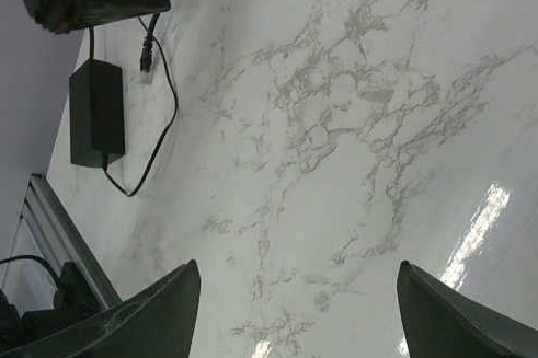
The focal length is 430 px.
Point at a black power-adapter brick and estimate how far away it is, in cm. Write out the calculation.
Location: (96, 104)
Endpoints: (95, 59), (98, 166)
Size in pixels = √((98 − 95)² + (166 − 59)²) = 107 px
Physical size ≈ 11.5 cm
Depth = focal length × physical size ÷ size in pixels = 430 × 11.5 ÷ 107 = 46.2 cm
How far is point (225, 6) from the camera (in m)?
0.365
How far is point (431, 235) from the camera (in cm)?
23.4
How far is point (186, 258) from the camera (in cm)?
38.2
